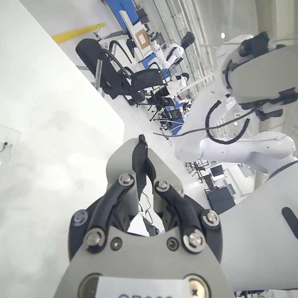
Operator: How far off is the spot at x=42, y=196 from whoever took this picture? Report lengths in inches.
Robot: 8.8 in
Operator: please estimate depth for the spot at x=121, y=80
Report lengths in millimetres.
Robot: 1291 mm
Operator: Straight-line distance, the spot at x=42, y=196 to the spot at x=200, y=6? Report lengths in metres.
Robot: 6.081 m
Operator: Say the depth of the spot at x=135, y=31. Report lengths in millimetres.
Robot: 1972 mm
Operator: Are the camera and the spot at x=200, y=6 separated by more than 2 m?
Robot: yes
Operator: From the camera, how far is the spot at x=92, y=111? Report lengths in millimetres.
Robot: 465 mm
